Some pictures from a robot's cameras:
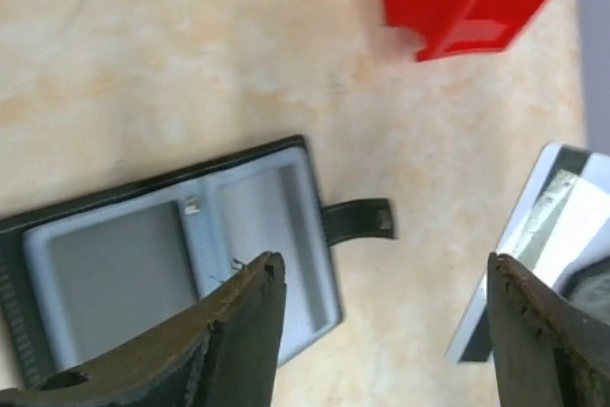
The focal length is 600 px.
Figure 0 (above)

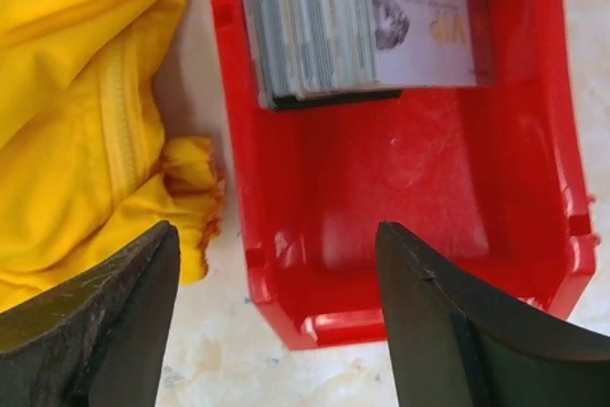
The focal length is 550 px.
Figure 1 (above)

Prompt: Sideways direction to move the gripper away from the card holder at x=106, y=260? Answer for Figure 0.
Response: Right

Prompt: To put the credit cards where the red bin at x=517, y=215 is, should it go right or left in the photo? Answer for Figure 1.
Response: Right

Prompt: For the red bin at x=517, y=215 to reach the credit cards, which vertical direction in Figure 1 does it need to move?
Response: Up

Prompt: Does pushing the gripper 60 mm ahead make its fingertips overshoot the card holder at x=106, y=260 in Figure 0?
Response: Yes

